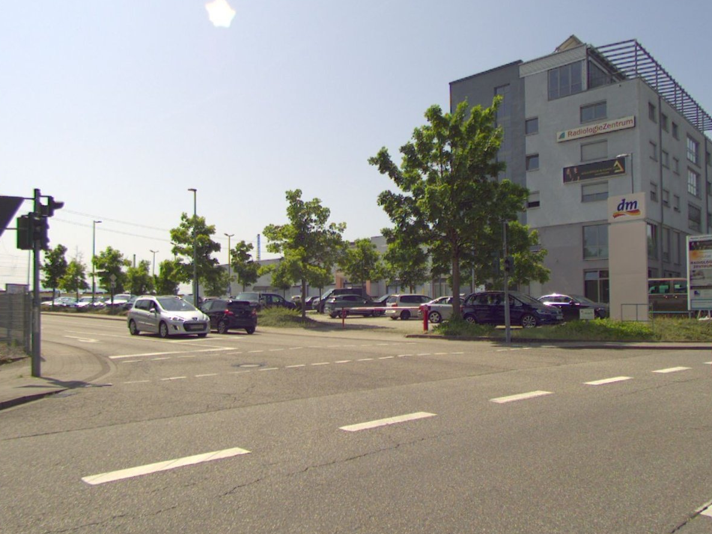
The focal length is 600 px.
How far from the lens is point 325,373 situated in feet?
36.9

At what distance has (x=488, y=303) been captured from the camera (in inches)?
978

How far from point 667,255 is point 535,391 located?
42.3 m

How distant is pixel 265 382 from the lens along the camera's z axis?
32.9ft

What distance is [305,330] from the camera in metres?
26.3

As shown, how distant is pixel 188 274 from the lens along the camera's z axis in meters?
37.4

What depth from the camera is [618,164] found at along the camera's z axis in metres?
44.0

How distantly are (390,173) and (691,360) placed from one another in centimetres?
1364

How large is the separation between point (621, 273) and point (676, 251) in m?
28.9

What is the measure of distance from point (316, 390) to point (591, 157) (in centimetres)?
4148

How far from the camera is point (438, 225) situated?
23.6 m

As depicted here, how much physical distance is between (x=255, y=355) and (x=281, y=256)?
16.7 m

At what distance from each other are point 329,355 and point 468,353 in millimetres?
3804

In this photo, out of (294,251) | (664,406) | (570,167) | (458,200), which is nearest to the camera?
(664,406)

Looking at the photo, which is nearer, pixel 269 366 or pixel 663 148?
pixel 269 366

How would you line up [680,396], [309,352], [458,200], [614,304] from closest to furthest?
[680,396] → [309,352] → [458,200] → [614,304]

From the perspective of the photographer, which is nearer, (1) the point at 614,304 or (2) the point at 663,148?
(1) the point at 614,304

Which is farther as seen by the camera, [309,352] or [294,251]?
[294,251]

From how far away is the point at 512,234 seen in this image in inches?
978

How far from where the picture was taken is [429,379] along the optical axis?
10625 millimetres

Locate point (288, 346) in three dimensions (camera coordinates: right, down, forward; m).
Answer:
(-1.97, 2.23, 17.11)

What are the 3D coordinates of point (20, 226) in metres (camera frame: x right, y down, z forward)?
(-6.35, -0.74, 10.97)

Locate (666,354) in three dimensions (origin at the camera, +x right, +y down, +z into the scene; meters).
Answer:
(8.29, 2.28, 16.46)
